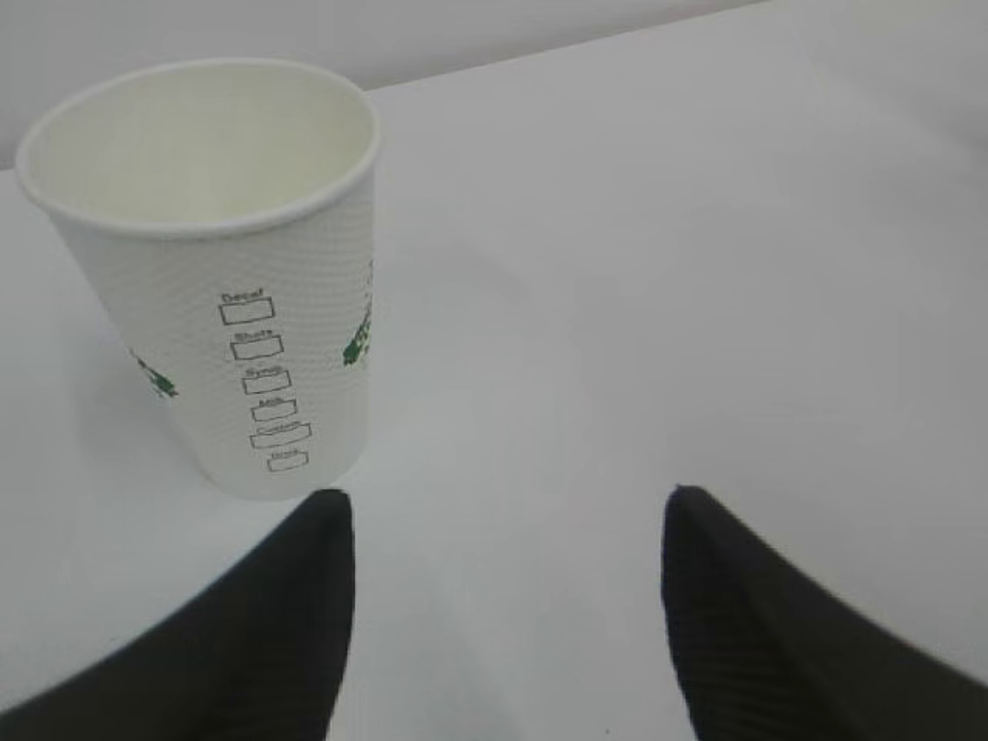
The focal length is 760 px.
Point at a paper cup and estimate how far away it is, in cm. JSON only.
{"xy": [233, 278], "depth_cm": 17.6}
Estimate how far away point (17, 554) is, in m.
0.236
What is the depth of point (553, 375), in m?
0.297
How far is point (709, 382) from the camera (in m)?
0.296
